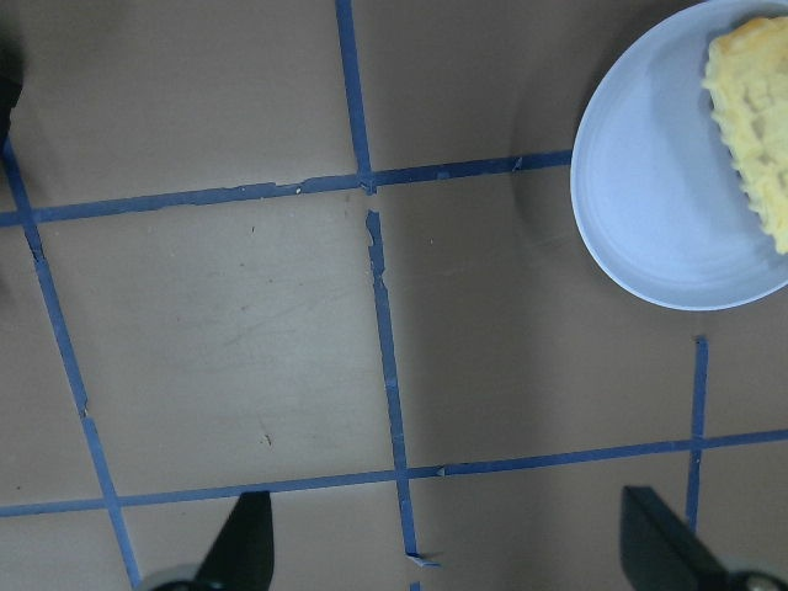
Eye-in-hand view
remaining fingertip advance to the bread located at (754, 123) (m):
0.204
claw alignment to the bread located at (754, 123) (m; count right and up as positive):
+0.207, +0.144
